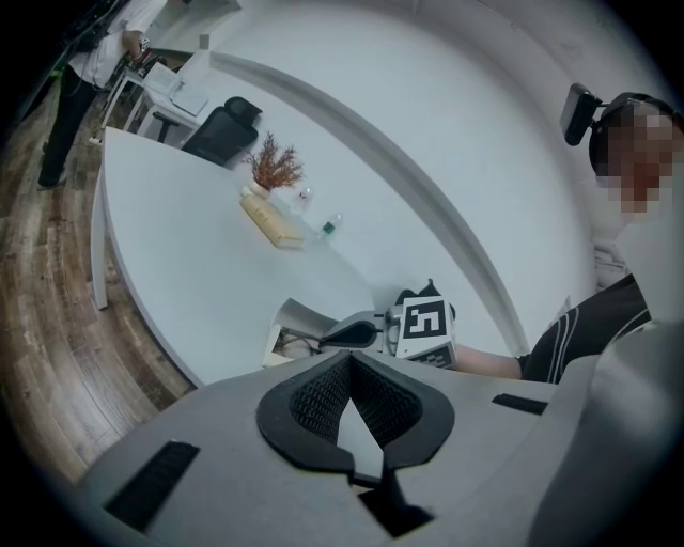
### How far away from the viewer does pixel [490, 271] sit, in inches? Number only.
37.0

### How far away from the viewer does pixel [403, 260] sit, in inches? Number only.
41.1

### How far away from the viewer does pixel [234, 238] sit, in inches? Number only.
12.6

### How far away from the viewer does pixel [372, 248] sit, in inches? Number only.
41.1

